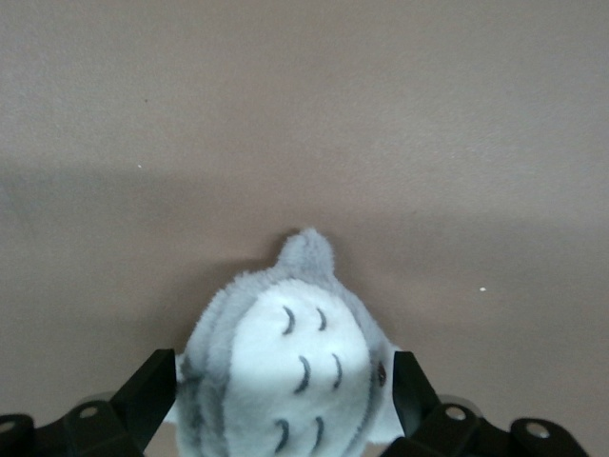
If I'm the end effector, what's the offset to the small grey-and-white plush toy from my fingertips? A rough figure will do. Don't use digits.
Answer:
right by zero centimetres / up by two centimetres / back by three centimetres
